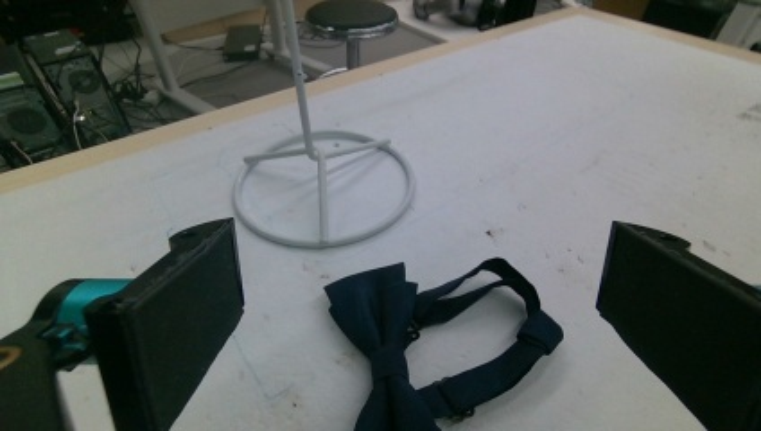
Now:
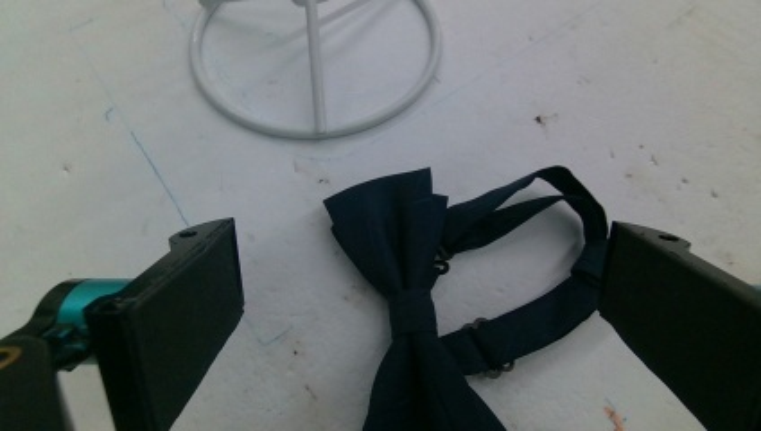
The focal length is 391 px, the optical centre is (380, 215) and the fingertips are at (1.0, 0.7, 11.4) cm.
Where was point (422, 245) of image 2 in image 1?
[397, 315]
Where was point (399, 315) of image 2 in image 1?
[378, 365]
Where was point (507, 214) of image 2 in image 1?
[463, 297]
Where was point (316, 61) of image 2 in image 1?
[323, 196]
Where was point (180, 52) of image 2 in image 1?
[226, 192]
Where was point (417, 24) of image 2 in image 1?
[397, 172]
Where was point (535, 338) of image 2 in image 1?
[490, 388]
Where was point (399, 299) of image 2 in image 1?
[378, 352]
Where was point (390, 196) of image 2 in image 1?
[373, 282]
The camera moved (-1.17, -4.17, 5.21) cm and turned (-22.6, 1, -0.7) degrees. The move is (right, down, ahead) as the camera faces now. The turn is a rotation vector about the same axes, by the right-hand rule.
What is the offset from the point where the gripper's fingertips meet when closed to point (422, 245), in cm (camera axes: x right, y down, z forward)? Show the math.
Match in image 1: (397, 315)
Lens distortion: small
With the camera's turn undone = (397, 315) rotated by (22.6, -1, 0.7) degrees = (390, 158)
Shift in y = 158 - 245 = -87 px
Pixels from centre = 158 - 215 = -57 px
Depth = (focal length * move down - pixels from centre * move ahead) / shift = (391 * (-4.17) - (-57) * 5.21) / (-87) = (-1630.47 - (-296.97)) / (-87) = -1333.5 / (-87) = 15.3 cm
Right of the camera = (x - centre x) * depth / focal length = (422 - 380) * 15.3 / 391 = 1.6 cm
Down from the camera = (y - centre y) * depth / focal length = (245 - 215) * 15.3 / 391 = 1.2 cm
From the fingertips = (right, down, depth) - fingertips = (1.6, 1.2, 15.3) - (1.0, 0.7, 11.4) = (0.6, 0.5, 3.9) cm
Between the fingers? no
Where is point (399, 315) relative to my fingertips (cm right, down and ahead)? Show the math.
Match in image 1: (378, 365)
Lens distortion: small
With the camera's turn undone = (378, 365) rotated by (22.6, -1, 0.7) degrees = (371, 204)
Shift in y = 204 - 315 = -111 px
Pixels from centre = 204 - 215 = -11 px
Depth = (focal length * move down - pixels from centre * move ahead) / shift = (391 * (-4.17) - (-11) * 5.21) / (-111) = (-1630.47 - (-57.31)) / (-111) = -1573.16 / (-111) = 14.2 cm
Right of the camera = (x - centre x) * depth / focal length = (399 - 380) * 14.2 / 391 = 0.7 cm
Down from the camera = (y - centre y) * depth / focal length = (315 - 215) * 14.2 / 391 = 3.6 cm
From the fingertips = (right, down, depth) - fingertips = (0.7, 3.6, 14.2) - (1.0, 0.7, 11.4) = (-0.3, 2.9, 2.8) cm
Between the fingers? no
